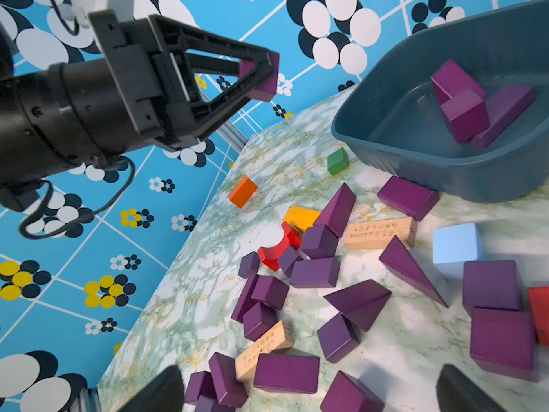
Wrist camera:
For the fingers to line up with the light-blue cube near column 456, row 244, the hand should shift 11 cm to the right.
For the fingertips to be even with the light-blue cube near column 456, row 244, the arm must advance 11 cm.
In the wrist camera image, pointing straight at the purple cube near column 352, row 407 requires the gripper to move down.
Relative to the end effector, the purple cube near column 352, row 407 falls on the right.
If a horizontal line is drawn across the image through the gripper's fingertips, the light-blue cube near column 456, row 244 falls above it.
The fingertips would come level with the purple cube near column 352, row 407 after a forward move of 5 cm.
